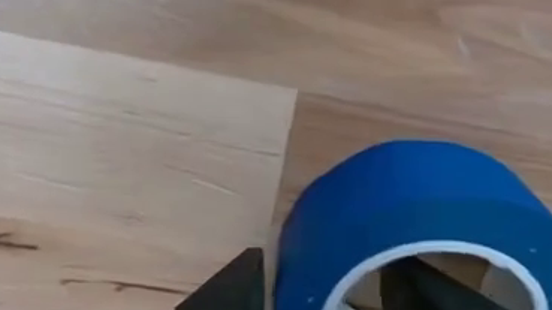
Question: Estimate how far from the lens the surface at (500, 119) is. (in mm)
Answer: 98

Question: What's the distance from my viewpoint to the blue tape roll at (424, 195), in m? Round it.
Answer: 0.09

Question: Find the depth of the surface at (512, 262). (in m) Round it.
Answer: 0.09

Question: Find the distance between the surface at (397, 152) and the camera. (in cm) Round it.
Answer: 10

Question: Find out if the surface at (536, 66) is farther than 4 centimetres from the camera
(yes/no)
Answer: Yes.

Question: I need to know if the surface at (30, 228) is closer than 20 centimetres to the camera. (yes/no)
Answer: Yes.

